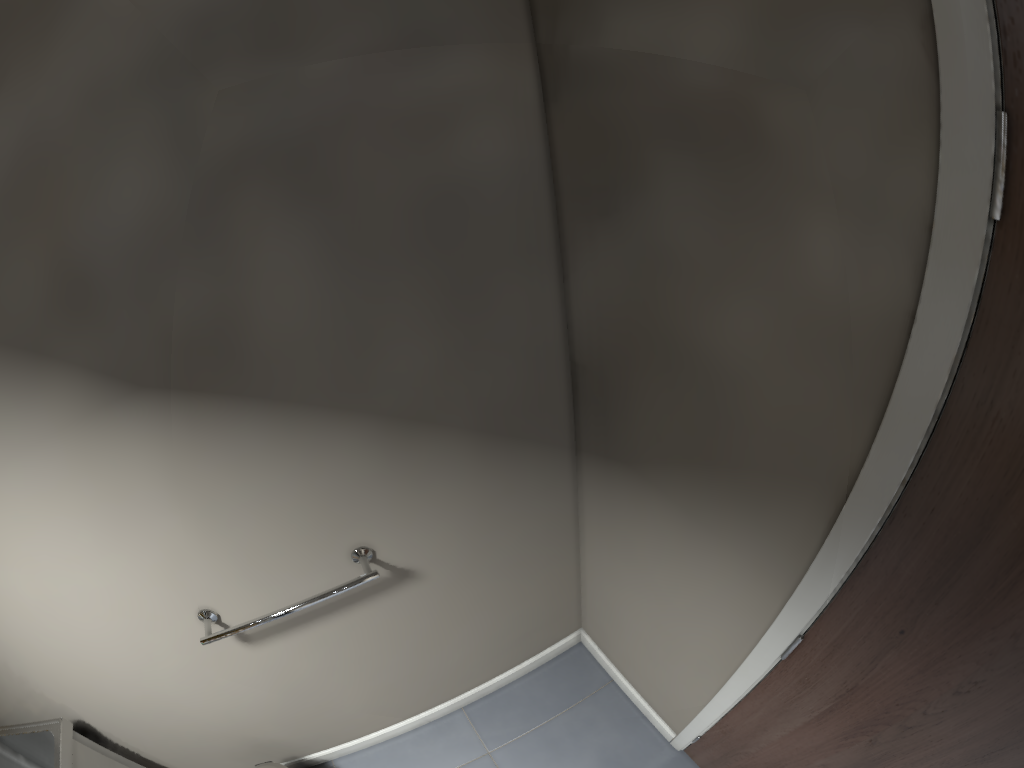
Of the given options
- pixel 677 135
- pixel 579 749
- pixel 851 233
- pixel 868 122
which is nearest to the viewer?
pixel 868 122

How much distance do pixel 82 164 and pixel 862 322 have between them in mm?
959

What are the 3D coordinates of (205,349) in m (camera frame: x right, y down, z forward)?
(-0.453, -0.051, 0.530)

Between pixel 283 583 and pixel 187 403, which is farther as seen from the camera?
pixel 283 583

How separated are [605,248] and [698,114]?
28.2 centimetres

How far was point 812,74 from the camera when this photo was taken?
266 millimetres

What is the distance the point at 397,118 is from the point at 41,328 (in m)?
0.632

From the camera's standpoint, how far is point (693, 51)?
1.190 feet

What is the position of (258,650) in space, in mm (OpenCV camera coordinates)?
(-620, 652, 795)

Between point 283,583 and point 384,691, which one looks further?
point 384,691

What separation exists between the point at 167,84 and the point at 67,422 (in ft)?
1.733

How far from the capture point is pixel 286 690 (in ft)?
2.944

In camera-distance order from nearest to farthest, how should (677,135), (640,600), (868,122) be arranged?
1. (868,122)
2. (677,135)
3. (640,600)

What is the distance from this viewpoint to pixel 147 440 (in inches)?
20.51

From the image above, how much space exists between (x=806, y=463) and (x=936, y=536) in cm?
20.0

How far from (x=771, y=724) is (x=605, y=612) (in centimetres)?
68.3

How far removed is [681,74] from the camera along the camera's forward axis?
15.51 inches

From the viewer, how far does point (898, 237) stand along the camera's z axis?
26.7 centimetres

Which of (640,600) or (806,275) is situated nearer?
(806,275)

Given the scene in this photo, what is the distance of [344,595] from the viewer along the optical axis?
85.8 centimetres

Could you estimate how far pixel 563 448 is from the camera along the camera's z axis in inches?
39.55

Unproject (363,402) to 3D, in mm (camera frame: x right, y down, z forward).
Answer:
(-251, 31, 704)

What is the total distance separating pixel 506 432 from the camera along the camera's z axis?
2.931 feet
